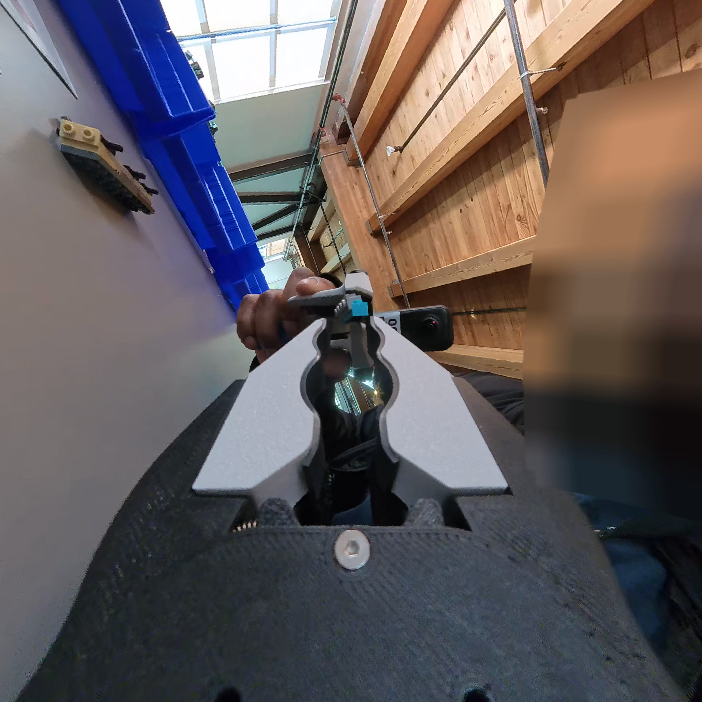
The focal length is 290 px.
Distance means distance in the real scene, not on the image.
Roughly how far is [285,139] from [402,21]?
248.4 cm

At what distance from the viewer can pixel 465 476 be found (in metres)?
0.066

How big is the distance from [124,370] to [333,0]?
4569 mm

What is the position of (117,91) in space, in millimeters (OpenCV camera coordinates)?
(-263, -292, 331)

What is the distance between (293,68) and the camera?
3.615 meters

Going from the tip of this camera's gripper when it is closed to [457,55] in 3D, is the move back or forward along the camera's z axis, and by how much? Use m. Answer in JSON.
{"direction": "forward", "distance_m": 2.694}

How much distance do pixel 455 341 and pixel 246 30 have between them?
14.254 ft

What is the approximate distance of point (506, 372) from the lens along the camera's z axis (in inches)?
135.82

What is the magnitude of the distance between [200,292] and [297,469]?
37.0 cm

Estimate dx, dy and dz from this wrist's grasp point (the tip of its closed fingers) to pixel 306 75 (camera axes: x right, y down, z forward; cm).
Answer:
(-57.7, -352.9, 363.7)

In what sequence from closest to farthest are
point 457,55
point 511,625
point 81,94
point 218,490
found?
point 511,625 < point 218,490 < point 81,94 < point 457,55

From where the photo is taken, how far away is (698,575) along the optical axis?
20.7cm

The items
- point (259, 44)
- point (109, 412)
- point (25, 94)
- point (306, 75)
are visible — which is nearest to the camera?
point (109, 412)

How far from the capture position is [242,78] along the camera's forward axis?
136.44 inches

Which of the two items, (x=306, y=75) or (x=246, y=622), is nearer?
(x=246, y=622)

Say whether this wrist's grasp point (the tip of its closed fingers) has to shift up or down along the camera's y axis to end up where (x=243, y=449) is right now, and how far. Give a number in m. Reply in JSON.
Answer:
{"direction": "down", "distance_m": 0.040}

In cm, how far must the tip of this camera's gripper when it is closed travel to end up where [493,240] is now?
371.5

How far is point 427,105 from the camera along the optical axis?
11.183ft

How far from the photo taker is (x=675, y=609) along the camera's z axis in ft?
0.642

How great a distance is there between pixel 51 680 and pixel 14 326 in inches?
3.17

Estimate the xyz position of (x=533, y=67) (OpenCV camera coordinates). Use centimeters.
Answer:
(126.2, -196.2, 203.6)

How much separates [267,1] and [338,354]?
426.1cm

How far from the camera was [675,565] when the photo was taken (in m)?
0.215

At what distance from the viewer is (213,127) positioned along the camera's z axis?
2.164 meters

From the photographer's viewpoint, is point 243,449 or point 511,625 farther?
point 243,449

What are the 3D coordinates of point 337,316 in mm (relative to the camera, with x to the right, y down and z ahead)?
(-7, -19, 161)

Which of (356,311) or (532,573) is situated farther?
(356,311)
